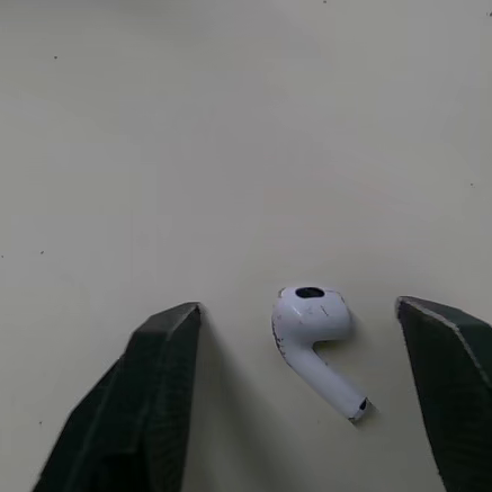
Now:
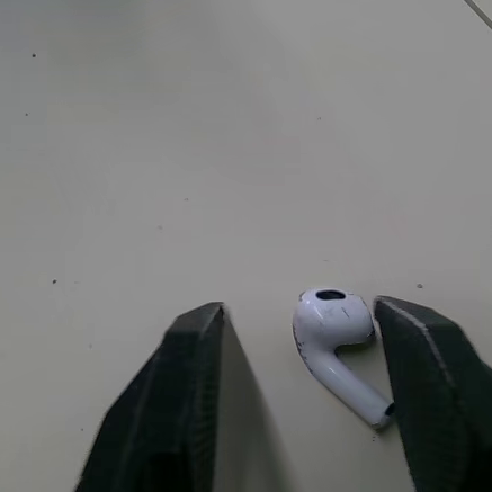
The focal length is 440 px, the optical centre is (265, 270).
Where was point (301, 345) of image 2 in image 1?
moved
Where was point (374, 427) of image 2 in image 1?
moved
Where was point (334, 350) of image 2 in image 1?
moved
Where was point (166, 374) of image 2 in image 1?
on the gripper
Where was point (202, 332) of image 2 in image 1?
on the gripper
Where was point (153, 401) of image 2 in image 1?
on the gripper
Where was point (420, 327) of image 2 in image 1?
on the gripper
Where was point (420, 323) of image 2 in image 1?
on the gripper
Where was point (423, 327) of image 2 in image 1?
on the gripper
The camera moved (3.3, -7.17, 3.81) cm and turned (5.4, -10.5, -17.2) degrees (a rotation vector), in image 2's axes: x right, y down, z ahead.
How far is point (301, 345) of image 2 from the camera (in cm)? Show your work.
Match in image 1: it moved, so can't triangulate
Estimated depth: about 9.7 cm
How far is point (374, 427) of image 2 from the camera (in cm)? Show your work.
Match in image 1: it moved, so can't triangulate
Estimated depth: about 9.0 cm
